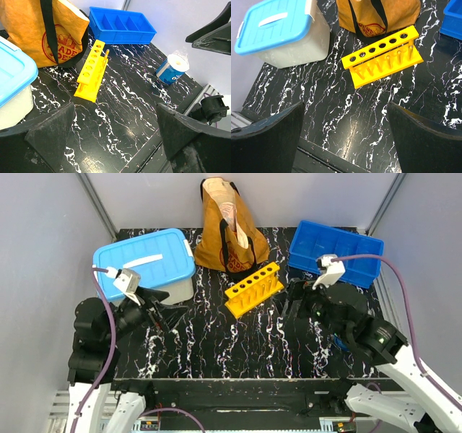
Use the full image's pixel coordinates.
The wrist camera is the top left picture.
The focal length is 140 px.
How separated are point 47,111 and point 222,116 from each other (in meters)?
0.613

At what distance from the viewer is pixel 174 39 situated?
0.837 metres

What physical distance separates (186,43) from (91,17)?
54.7 centimetres

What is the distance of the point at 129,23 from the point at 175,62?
39.2 centimetres

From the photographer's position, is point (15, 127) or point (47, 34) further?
point (47, 34)

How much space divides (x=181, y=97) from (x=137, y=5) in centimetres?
65.1

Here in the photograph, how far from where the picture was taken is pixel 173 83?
720mm

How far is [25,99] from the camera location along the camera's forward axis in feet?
1.164

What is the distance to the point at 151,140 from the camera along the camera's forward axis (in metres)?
0.506

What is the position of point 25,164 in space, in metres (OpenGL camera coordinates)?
(-0.047, -0.040, -0.072)

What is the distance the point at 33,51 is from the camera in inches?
18.15

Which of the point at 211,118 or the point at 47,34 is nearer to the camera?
the point at 47,34

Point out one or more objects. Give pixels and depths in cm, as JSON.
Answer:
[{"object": "blue-and-white wrapped roll", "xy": [173, 68], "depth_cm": 62.2}]

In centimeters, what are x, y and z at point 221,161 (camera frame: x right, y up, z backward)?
(4.6, -3.2, -6.0)

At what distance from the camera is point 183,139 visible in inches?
3.50

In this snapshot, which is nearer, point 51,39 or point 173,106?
point 51,39

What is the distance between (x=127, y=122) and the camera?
0.514 m

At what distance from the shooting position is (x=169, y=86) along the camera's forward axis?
70.2 cm
